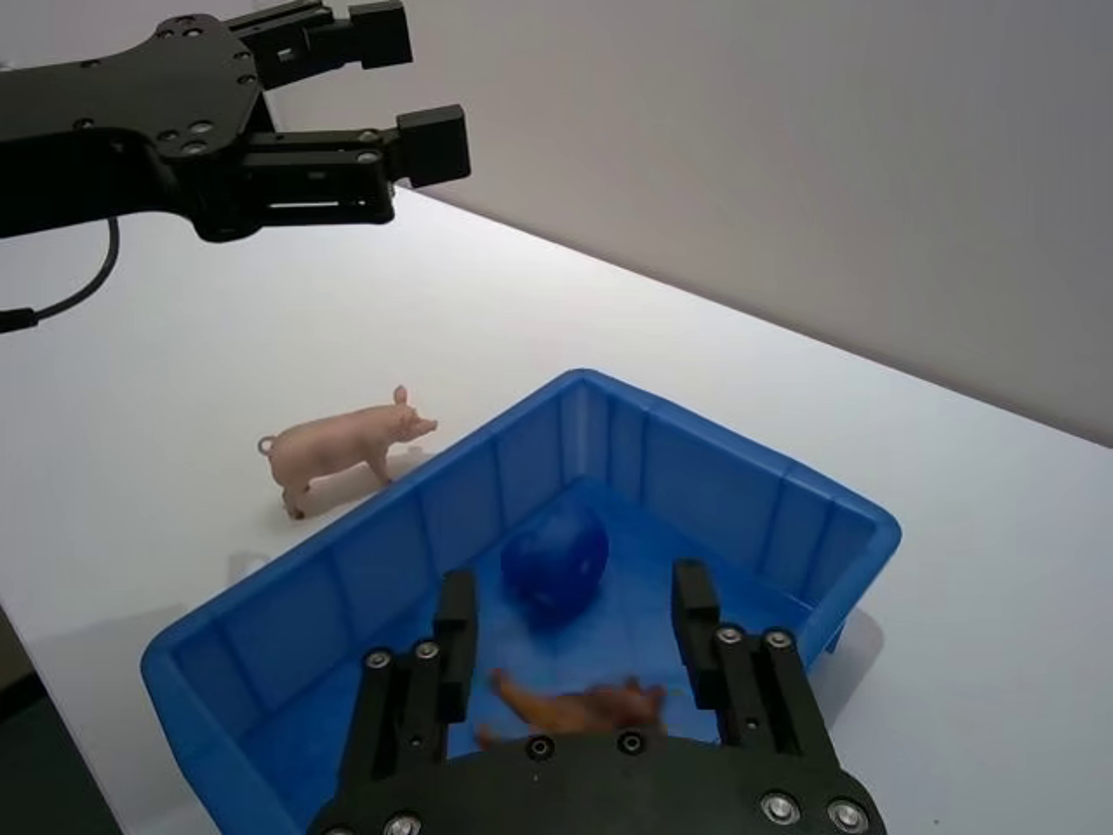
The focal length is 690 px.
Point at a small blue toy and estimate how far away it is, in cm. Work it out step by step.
Location: (553, 561)
Opposite edges: (524, 596), (599, 521)
Apparent size = sqrt((599 - 524)**2 + (596 - 521)**2) = 106 px
Actual size ~ 4.9 cm
Depth = focal length * actual size / apparent size = 690 * 4.9 / 106 = 31.9 cm
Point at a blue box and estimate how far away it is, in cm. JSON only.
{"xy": [253, 677], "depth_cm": 27.1}
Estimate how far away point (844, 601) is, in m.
0.249
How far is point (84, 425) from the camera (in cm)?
46.3
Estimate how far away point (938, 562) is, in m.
0.352
